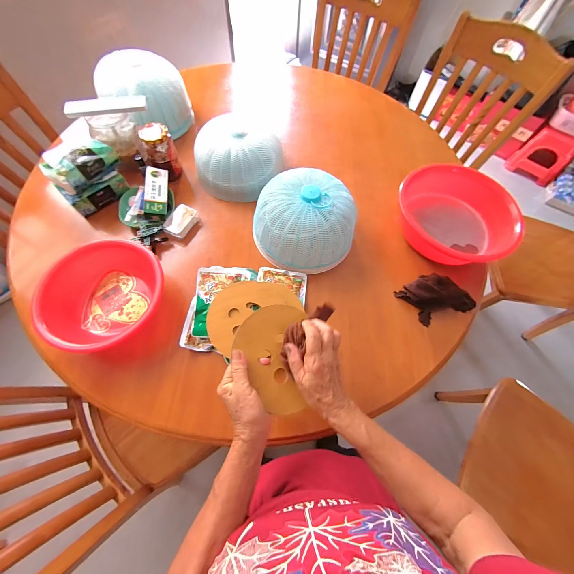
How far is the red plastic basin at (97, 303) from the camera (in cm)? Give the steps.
Opposite edges: (33, 296), (161, 295)
Actual size ≈ 26.2 cm
Apparent size = √((161 − 33)² + (296 − 295)²) = 128 px
Focal length ≈ 260 px
Distance from the camera = focal length × actual size ÷ apparent size = 260 × 26.2 ÷ 128 = 53.2 cm
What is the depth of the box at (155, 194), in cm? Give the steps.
Opposite edges: (157, 168), (154, 215)
Actual size ≈ 11.5 cm
Apparent size = √((157 − 154)² + (215 − 168)²) = 47 px
Distance from the camera = focal length × actual size ÷ apparent size = 260 × 11.5 ÷ 47 = 63.6 cm
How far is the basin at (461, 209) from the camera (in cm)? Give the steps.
Opposite edges: (401, 214), (522, 215)
Actual size ≈ 28.5 cm
Apparent size = √((522 − 401)² + (215 − 214)²) = 121 px
Distance from the camera = focal length × actual size ÷ apparent size = 260 × 28.5 ÷ 121 = 61.2 cm
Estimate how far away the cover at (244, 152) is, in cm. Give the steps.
Opposite edges: (233, 112), (233, 202)
Actual size ≈ 23.6 cm
Apparent size = 202 − 112 = 90 px
Distance from the camera = focal length × actual size ÷ apparent size = 260 × 23.6 ÷ 90 = 68.2 cm
